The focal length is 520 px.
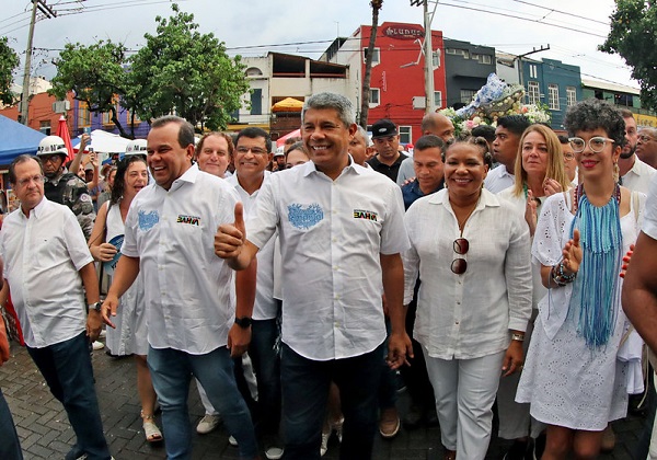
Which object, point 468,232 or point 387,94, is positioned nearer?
point 468,232

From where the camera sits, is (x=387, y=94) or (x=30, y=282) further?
(x=387, y=94)

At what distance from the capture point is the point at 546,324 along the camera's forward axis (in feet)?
9.11

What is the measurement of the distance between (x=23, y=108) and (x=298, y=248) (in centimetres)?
2384

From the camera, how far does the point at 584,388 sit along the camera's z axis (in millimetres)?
2617

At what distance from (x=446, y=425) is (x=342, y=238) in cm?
151

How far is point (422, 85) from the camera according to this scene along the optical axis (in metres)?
37.5

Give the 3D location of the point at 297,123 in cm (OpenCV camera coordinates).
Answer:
(-190, -648, 3138)

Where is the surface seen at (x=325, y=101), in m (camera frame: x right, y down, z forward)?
(-0.01, -0.66, 2.67)

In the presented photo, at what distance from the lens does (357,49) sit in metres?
37.2

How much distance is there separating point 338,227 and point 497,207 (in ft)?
3.52

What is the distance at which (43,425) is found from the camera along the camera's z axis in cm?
426

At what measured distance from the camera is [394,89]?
37.4 meters

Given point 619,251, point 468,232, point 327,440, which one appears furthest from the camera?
point 327,440

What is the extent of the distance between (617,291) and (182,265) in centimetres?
230

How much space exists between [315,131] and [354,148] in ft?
6.40

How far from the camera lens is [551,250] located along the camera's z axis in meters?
2.81

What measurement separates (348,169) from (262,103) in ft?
117

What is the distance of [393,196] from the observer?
9.33ft

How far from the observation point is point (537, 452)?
342 cm

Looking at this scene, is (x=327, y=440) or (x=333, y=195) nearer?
(x=333, y=195)

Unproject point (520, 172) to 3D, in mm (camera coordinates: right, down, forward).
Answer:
(1342, -402, 3609)

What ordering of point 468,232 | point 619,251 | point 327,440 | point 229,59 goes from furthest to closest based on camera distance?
point 229,59 → point 327,440 → point 468,232 → point 619,251
